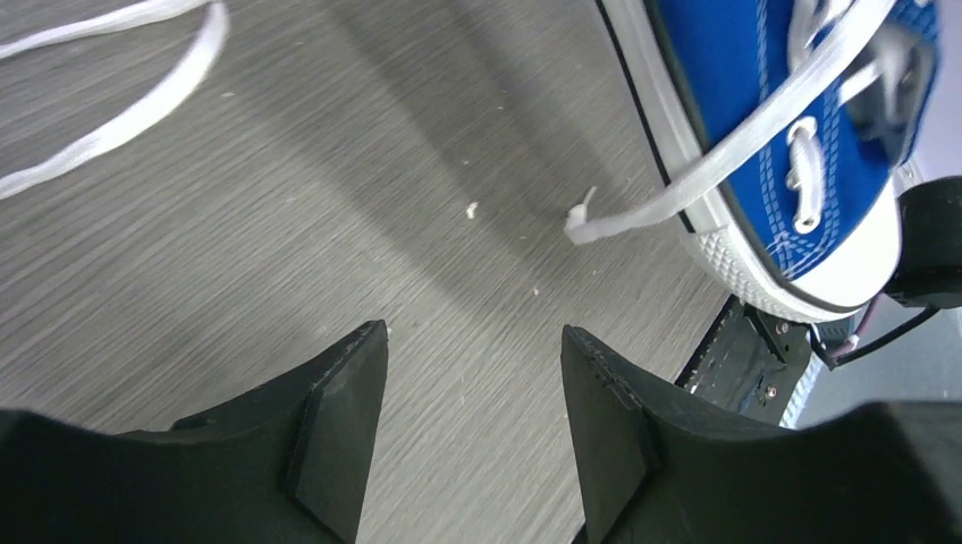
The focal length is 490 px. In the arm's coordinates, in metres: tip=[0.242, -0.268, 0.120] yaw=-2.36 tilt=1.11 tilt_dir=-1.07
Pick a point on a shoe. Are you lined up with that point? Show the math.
Shoe: at (783, 85)
Spot straight below the gripper: (367, 341)
Error right in the image ~ 0.077 m
Error up in the image ~ 0.075 m
Image right, in the arm's axes = (cos(yaw), sin(yaw)) = (cos(-2.36), sin(-2.36)) = (-0.710, -0.704)
Image up, in the arm's axes = (-sin(yaw), cos(yaw)) = (0.704, -0.710)
Move = error right * image right + error up * image up = 0.077 * (-0.710, -0.704) + 0.075 * (0.704, -0.710) = (-0.002, -0.107) m
Goal = tip + move = (0.242, -0.268) + (-0.002, -0.107) = (0.240, -0.375) m
Distance to move = sqrt((-0.002)**2 + (-0.107)**2) = 0.107 m
Lined up (within 0.02 m)? 0.107 >= 0.02, so no
